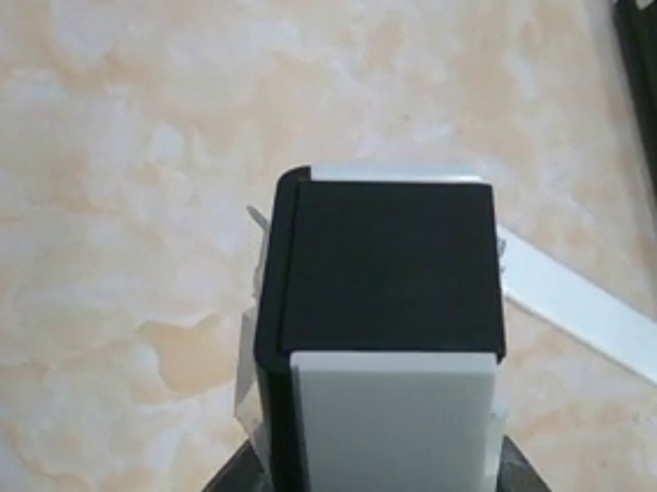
- camera depth of the point at (641, 312) (millimetres): 458
- lens-to-point at (228, 33) distance (millimetres): 409
- d(the point at (416, 242), the point at (80, 321)) (millimetres): 266
- depth reading for the point at (147, 330) (millimetres): 356
- the point at (416, 242) camera distance (millimetres): 99
- the point at (237, 63) depth (millimetres): 407
- the point at (80, 321) z distance from camera (millimetres): 347
- viewer distance to the point at (8, 5) (millimetres): 373
